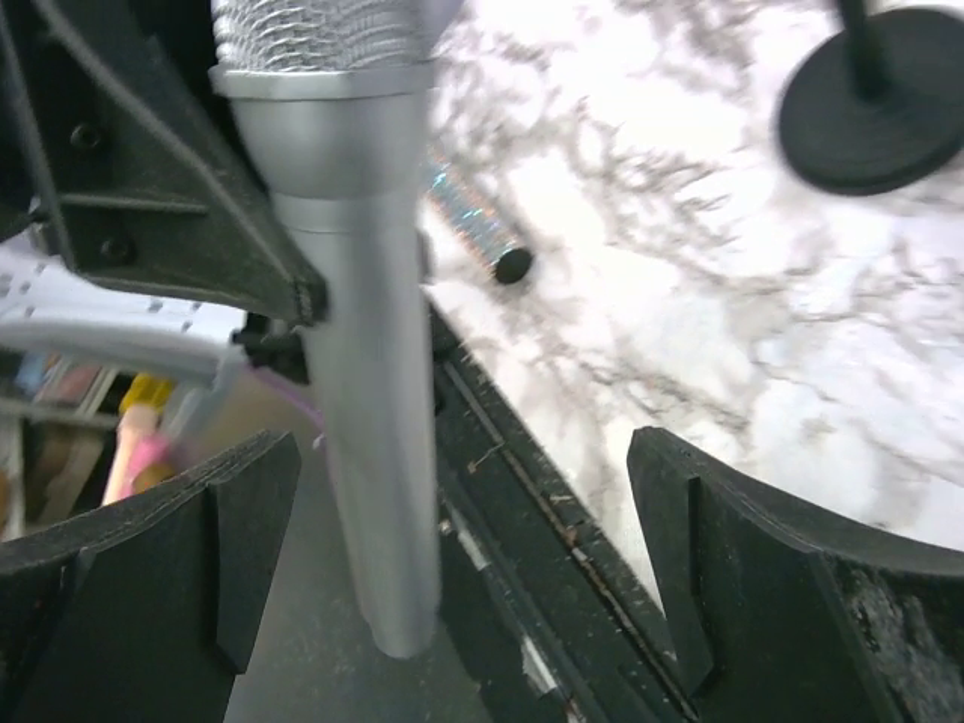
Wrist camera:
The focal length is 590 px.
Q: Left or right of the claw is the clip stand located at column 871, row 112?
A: Right.
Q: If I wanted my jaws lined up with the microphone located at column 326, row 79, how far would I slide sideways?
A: 2.4cm to the left.
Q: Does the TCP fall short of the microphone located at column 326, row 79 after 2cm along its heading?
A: Yes.
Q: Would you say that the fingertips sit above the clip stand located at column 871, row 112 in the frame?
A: No.
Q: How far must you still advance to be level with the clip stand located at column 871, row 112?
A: 23.9cm.
